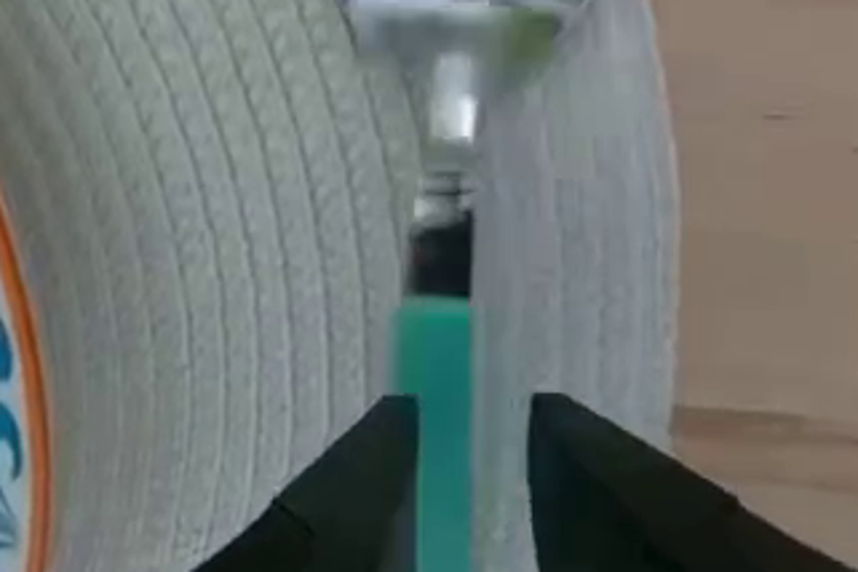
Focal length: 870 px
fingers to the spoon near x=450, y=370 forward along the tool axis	1 cm
